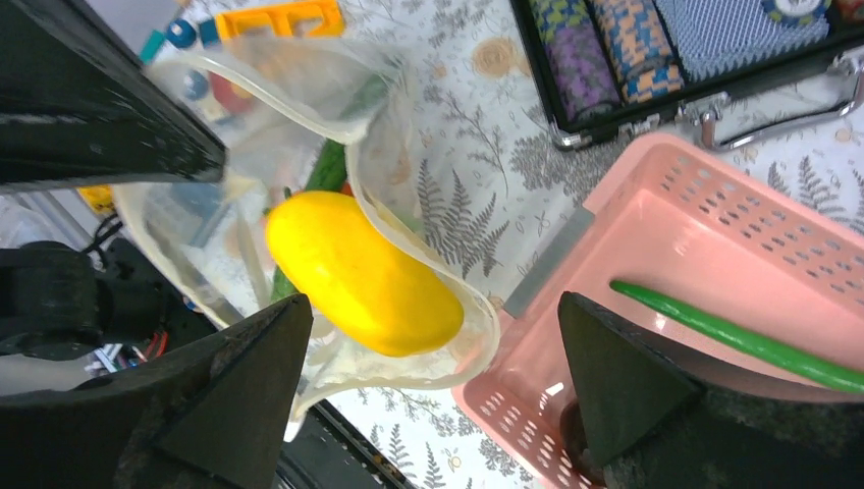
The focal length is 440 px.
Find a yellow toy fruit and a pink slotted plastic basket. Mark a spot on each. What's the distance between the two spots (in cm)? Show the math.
Yellow toy fruit: at (379, 294), depth ≈ 22.5 cm
Pink slotted plastic basket: at (697, 233), depth ≈ 32.2 cm
Offset in the image plane ≈ 22.4 cm
Depth offset = 32.2 - 22.5 = 9.7 cm
Distance = √(offset in the image plane² + depth offset²) = √(22.4² + 9.7²) = 24.4 cm
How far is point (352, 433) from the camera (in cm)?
37.7
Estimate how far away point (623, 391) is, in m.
0.098
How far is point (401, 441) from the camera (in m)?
0.363
